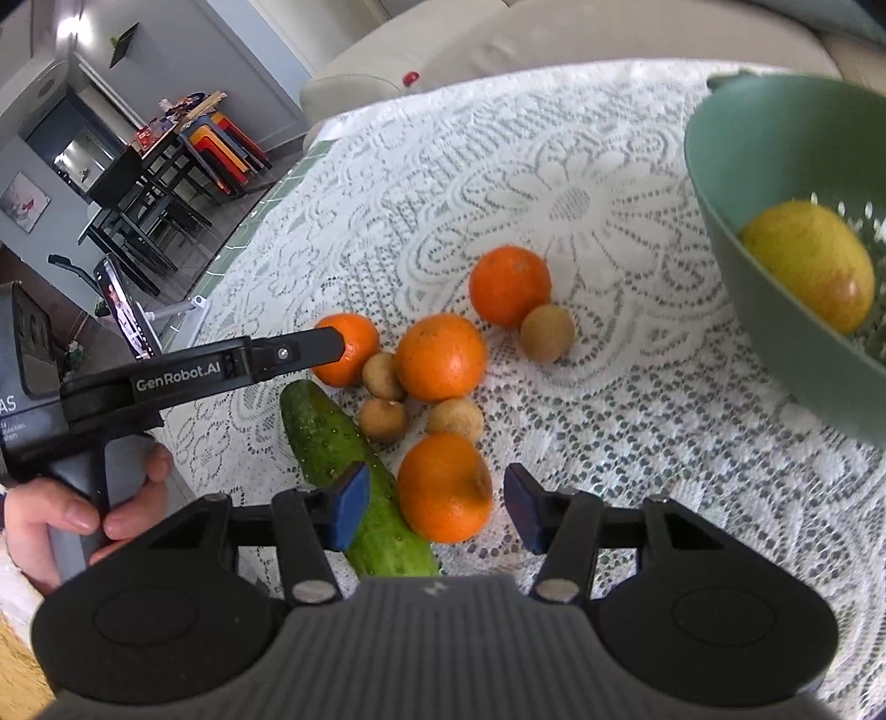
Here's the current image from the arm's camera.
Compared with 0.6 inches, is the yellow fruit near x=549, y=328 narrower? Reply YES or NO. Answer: NO
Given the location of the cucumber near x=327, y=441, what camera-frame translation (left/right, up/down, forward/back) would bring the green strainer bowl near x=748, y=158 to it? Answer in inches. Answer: Left by 8.4 inches / down by 5.6 inches / forward by 2.1 inches
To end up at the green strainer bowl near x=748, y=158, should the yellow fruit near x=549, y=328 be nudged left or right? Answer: Right
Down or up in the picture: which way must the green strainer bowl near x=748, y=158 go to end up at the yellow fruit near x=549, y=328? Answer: Down
